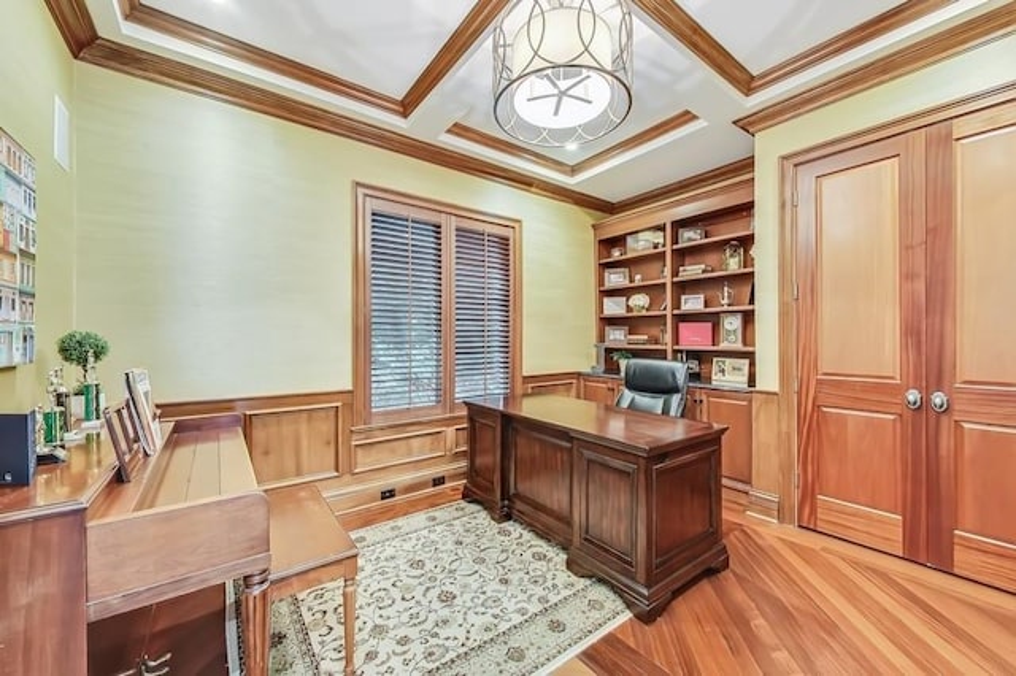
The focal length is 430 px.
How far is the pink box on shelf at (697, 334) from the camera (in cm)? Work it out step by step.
Edge pixels: (678, 334), (713, 334)
Actual size ~ 33.7 cm
Size in pixels = 713 - 678 = 35 px
Depth = focal length * actual size / size in pixels = 430 * 33.7 / 35 = 414.0 cm
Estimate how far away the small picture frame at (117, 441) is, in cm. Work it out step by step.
Edge pixels: (109, 408), (125, 483)
Actual size ~ 23.7 cm
Size in pixels = sqrt((125 - 109)**2 + (483 - 408)**2) = 77 px
Depth = focal length * actual size / size in pixels = 430 * 23.7 / 77 = 132.4 cm
